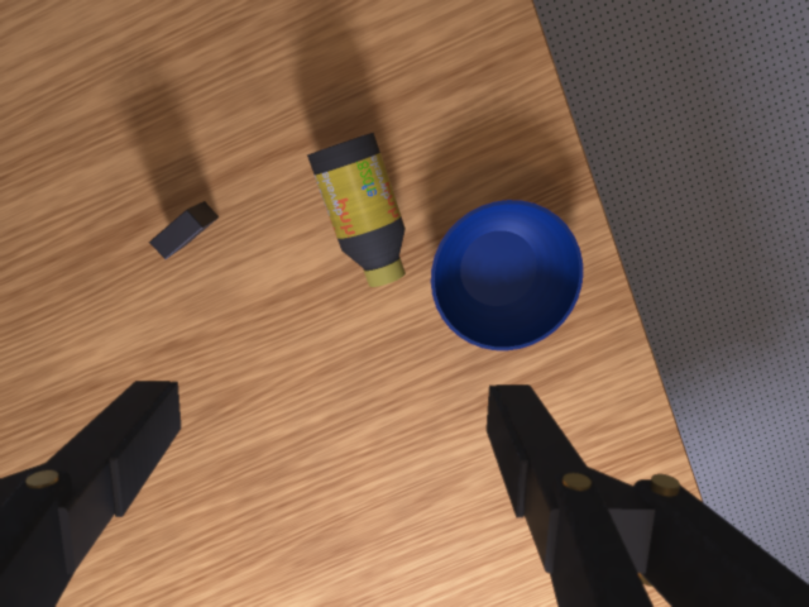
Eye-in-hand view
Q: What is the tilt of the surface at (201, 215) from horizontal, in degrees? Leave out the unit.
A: 89
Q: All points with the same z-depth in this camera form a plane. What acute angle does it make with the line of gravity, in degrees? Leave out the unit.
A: 74
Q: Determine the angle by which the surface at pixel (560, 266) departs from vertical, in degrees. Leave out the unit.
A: 38
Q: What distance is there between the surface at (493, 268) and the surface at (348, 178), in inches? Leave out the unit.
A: 5.7
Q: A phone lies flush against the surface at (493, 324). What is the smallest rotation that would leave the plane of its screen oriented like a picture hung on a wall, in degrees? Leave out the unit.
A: 43
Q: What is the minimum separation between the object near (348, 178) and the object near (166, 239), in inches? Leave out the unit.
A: 3.2
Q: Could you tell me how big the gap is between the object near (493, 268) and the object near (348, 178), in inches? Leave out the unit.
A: 0.8
